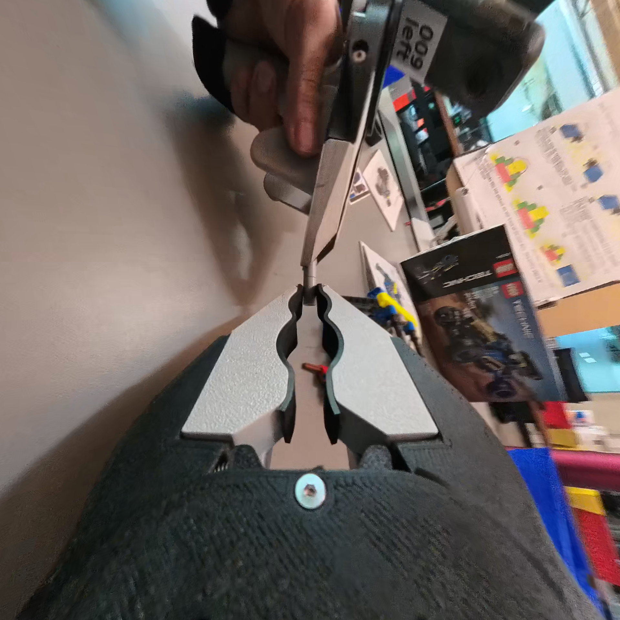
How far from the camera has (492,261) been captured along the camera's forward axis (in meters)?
0.342

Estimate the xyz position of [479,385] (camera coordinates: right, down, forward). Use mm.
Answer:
(267, 119, 410)

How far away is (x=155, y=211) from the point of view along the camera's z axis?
141mm

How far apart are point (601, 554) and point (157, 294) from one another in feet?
7.879

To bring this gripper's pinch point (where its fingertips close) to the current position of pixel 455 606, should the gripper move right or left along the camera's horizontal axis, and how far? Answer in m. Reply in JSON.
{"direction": "right", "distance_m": 0.021}

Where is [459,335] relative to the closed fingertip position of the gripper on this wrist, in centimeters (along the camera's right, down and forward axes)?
(22.7, 5.4, 24.4)

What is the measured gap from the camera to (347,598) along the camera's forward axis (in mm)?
38

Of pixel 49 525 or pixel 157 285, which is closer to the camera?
pixel 49 525

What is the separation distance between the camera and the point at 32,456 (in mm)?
89

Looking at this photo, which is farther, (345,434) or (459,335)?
(459,335)

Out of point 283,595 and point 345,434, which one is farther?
point 345,434

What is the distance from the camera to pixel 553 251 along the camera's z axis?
0.421 m

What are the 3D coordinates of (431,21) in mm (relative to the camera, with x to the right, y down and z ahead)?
(70, -166, 150)

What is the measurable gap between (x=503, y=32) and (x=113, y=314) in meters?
0.242

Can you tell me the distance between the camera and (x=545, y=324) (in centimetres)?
42.2

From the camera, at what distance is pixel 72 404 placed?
0.099m

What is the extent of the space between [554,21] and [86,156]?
7.496m

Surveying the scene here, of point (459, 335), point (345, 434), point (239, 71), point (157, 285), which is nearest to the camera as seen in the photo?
point (345, 434)

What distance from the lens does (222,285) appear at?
0.532 feet

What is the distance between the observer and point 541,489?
0.366 metres

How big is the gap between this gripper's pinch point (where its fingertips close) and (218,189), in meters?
0.096

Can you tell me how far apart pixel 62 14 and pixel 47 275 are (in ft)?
0.453

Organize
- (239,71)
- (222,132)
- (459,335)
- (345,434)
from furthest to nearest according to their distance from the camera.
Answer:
(459,335) → (222,132) → (239,71) → (345,434)

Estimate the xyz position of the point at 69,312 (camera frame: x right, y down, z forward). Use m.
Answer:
(-0.097, 0.001, 0.105)

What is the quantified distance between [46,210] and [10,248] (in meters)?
0.021

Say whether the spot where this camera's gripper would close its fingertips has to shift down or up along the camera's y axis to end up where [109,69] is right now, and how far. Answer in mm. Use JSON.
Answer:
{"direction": "up", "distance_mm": 116}

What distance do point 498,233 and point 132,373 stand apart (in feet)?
1.328
